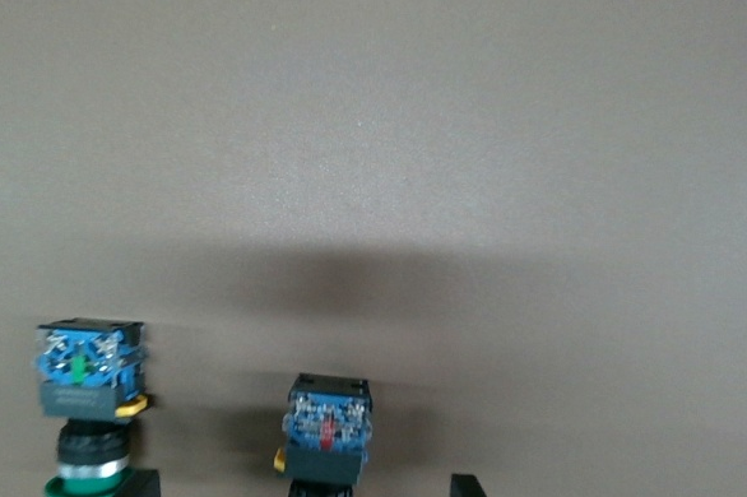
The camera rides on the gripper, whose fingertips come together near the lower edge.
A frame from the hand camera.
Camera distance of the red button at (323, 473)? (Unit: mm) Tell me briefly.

Approximately 203 mm.

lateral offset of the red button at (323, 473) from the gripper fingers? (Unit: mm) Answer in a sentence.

That's 3 mm right.

